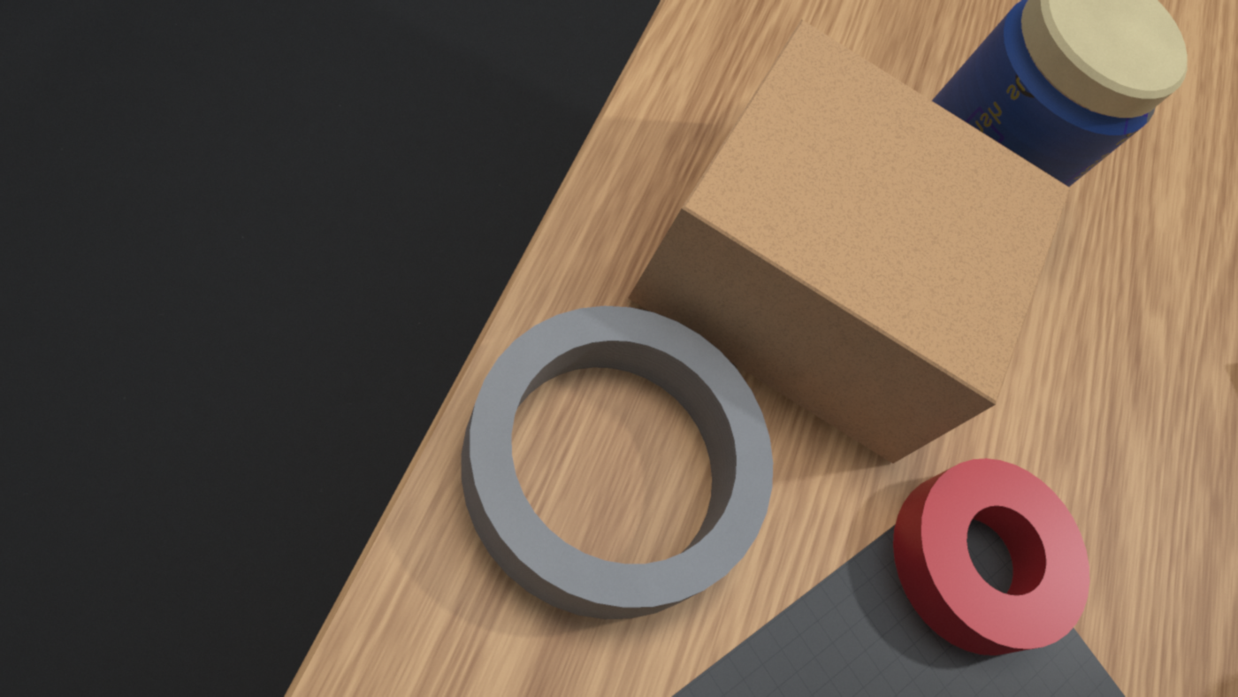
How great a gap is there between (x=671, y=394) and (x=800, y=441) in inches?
2.06

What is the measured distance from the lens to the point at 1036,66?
0.35 metres

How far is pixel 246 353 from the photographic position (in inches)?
40.77

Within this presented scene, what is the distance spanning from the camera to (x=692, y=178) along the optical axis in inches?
15.34

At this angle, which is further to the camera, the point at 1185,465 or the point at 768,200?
the point at 1185,465

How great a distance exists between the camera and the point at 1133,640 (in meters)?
0.35

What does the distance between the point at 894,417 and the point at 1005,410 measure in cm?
7.7

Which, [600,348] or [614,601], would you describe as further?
[600,348]

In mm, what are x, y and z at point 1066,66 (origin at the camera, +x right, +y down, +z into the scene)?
(161, -101, 339)

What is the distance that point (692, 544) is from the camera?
0.31 metres

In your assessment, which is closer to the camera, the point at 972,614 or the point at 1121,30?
the point at 972,614

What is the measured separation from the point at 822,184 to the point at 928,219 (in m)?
0.04

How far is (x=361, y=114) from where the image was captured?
1199 millimetres

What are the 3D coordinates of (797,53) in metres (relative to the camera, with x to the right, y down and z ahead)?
(0.065, -0.107, 0.342)

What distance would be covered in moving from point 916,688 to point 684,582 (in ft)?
0.32

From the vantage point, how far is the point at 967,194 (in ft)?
1.10

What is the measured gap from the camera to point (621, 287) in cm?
35.9
